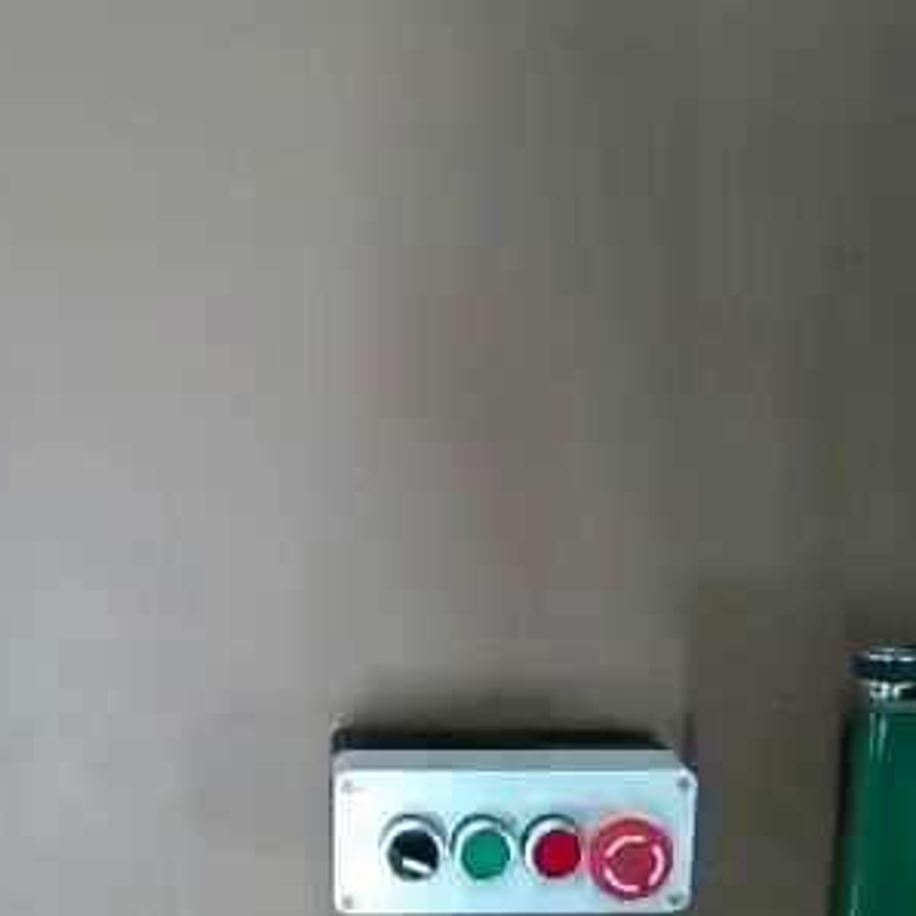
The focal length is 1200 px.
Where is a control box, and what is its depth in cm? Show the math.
Location: (511, 822)
Edges: (332, 820), (692, 825)
Size in the image = √((692 - 332)² + (825 - 820)²) = 360 px
Real size ≈ 16.9 cm
Distance = focal length · real size / size in the image = 1200 · 16.9 / 360 = 56.3 cm
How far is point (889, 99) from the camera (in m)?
0.577
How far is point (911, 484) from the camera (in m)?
0.606
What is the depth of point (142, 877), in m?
0.633
